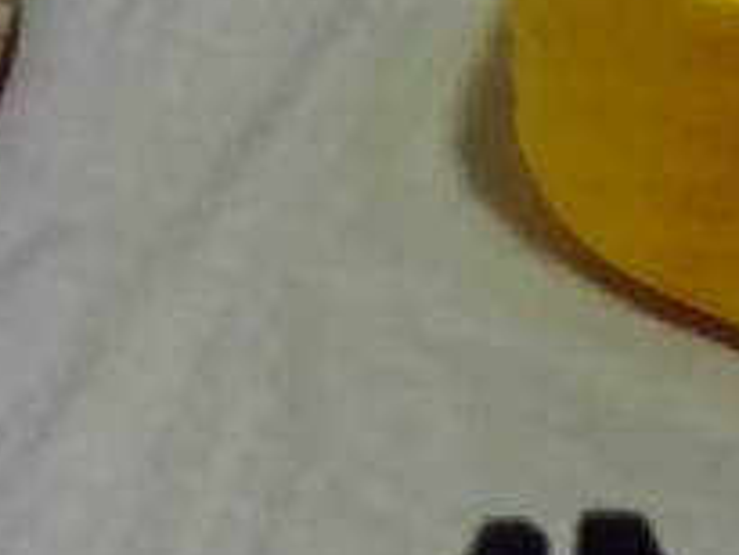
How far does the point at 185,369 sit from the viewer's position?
321mm

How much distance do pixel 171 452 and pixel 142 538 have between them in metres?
0.023

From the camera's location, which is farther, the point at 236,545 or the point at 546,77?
the point at 546,77

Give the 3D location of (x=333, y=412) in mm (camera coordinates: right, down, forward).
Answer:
(-8, 31, 318)

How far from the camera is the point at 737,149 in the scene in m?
0.296

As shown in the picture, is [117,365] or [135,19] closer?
[117,365]

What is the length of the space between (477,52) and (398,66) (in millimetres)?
26

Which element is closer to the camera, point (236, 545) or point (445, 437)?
point (236, 545)

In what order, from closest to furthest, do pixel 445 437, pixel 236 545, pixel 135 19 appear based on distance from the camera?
pixel 236 545
pixel 445 437
pixel 135 19

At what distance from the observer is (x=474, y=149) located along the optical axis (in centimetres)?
38.1

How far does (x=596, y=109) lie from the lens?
313mm

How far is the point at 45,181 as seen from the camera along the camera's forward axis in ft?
1.162

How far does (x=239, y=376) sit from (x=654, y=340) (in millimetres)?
103

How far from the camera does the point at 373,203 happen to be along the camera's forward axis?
363 mm

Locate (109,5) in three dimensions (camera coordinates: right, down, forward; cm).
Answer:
(-7.8, -7.9, 40.4)

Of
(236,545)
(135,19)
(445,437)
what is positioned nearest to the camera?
(236,545)

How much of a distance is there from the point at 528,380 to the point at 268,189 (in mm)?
85

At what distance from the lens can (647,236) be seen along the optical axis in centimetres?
33.1

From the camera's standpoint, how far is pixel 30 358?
0.317 m

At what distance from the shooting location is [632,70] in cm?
29.5

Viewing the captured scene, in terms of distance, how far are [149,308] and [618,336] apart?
0.377 feet

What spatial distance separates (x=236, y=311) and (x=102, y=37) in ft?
0.351

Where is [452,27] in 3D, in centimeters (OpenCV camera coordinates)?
(2.4, -7.5, 41.5)
